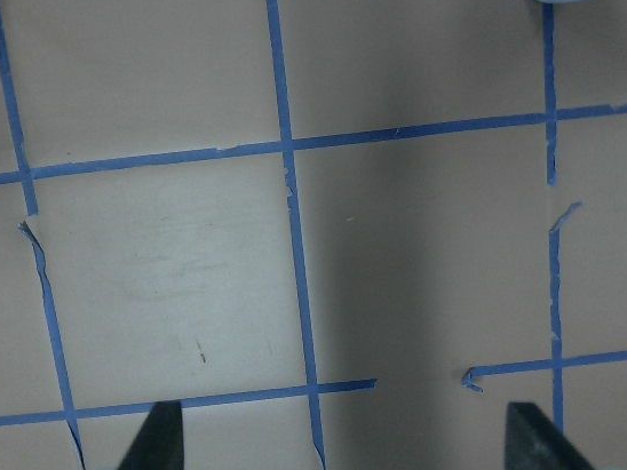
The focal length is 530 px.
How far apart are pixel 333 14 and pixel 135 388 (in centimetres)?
40.0

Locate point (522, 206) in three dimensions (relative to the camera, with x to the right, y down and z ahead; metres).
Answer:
(0.195, -0.027, 0.499)

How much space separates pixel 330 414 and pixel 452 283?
178mm

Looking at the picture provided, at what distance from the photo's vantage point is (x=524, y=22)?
0.47 m

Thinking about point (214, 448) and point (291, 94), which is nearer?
point (291, 94)

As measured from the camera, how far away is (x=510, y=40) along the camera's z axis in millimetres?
471

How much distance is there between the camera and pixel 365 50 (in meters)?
0.47

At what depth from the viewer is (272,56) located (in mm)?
467

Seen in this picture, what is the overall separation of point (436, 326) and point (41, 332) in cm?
38.2

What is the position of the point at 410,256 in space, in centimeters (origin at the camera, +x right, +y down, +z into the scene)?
(9.2, 2.1, 50.5)

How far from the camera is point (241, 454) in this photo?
538 millimetres

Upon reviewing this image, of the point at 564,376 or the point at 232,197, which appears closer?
the point at 232,197

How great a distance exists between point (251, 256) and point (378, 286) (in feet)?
0.41

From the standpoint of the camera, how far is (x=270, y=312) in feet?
1.68

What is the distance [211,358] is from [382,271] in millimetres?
187

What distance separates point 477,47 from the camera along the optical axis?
47.1cm

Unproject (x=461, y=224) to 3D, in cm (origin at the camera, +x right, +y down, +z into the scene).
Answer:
(13.9, -1.0, 50.1)

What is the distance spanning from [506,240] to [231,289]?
0.868 ft

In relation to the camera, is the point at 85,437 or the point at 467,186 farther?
the point at 85,437

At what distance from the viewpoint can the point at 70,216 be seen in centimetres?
48.8

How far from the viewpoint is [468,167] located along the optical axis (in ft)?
1.61
